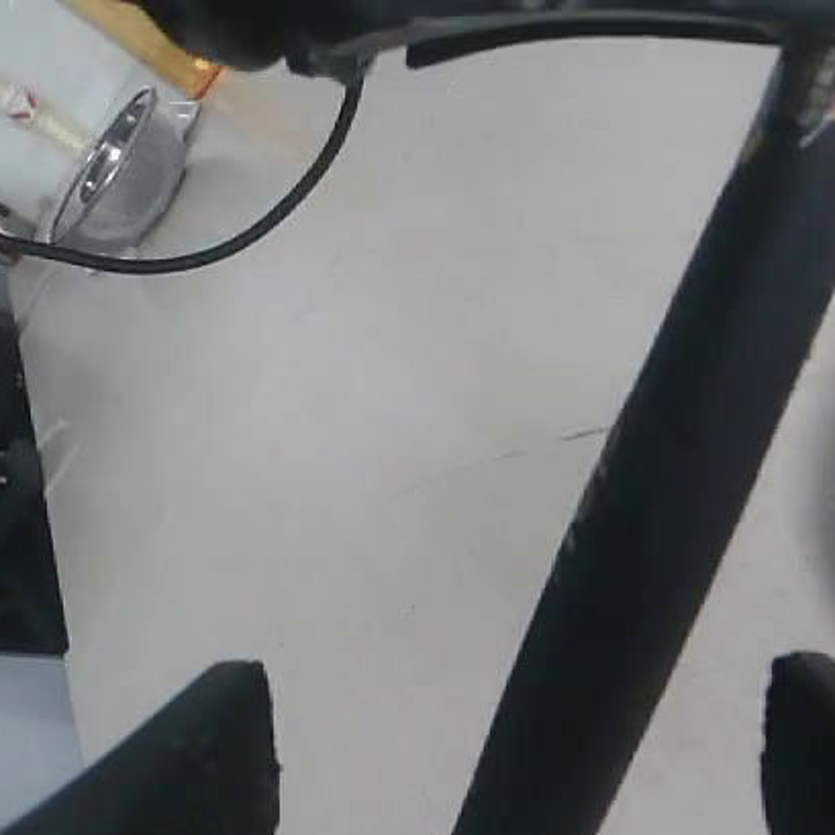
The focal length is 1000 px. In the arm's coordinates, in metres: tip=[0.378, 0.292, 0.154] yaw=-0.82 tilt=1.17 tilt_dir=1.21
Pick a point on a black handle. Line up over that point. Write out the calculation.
Black handle: at (676, 554)
Spot straight below the gripper: (579, 750)
Error right in the picture ≈ 0.021 m
Error up in the picture ≈ 0.019 m
Picture right, in the arm's axes = (cos(yaw), sin(yaw)) = (cos(-0.82), sin(-0.82)) = (0.682, -0.731)
Picture up, in the arm's axes = (-sin(yaw), cos(yaw)) = (0.731, 0.682)
Move = error right × picture right + error up × picture up = 0.021 × (0.682, -0.731) + 0.019 × (0.731, 0.682) = (0.028, -0.002) m
New position = tip + move = (0.378, 0.292) + (0.028, -0.002) = (0.406, 0.290) m
Length of the move = √(0.028² + (-0.002)²) = 0.028 m
Lined up before moving (within 0.02 m)? 0.028 ≥ 0.02, so no
